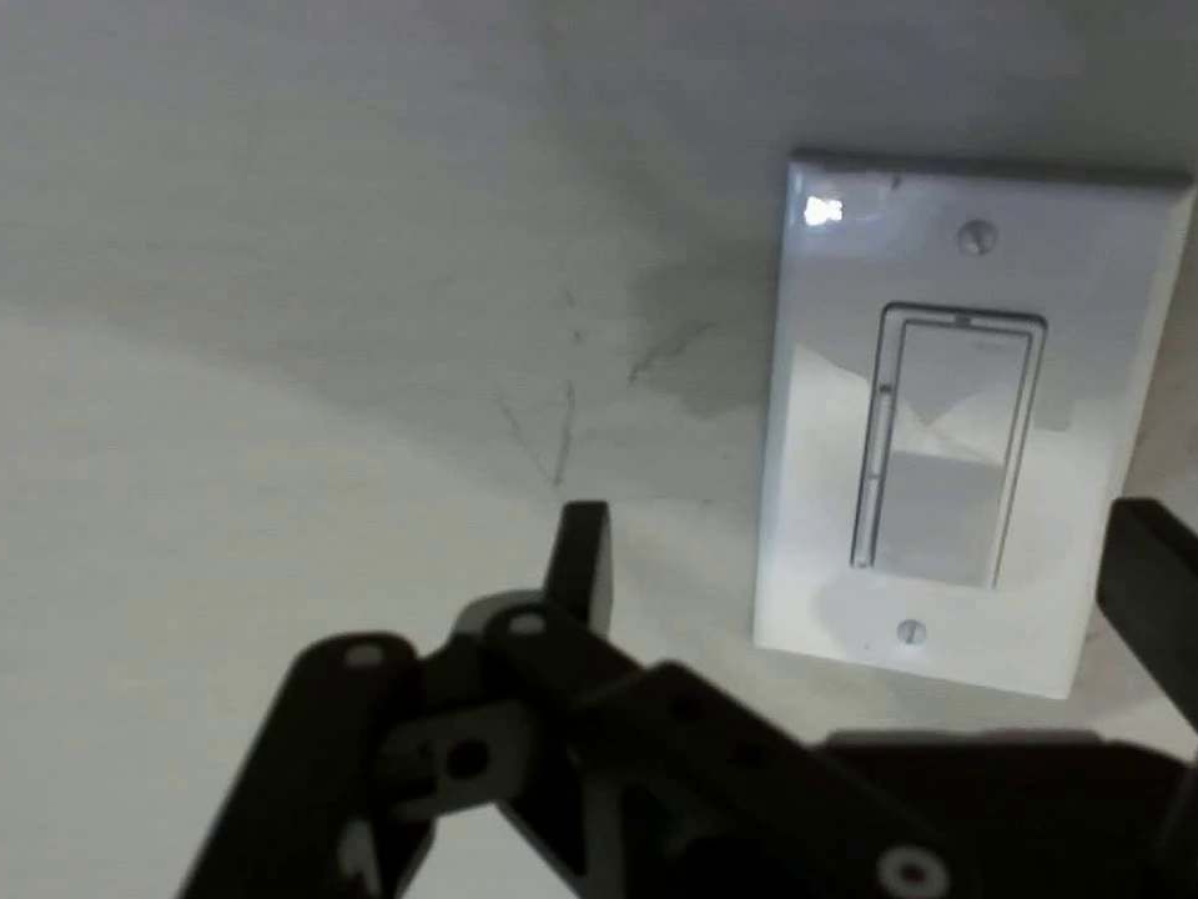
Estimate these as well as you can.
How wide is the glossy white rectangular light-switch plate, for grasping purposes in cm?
I'd estimate 7.7 cm.
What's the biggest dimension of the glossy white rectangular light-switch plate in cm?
I'd put the glossy white rectangular light-switch plate at 11.9 cm.
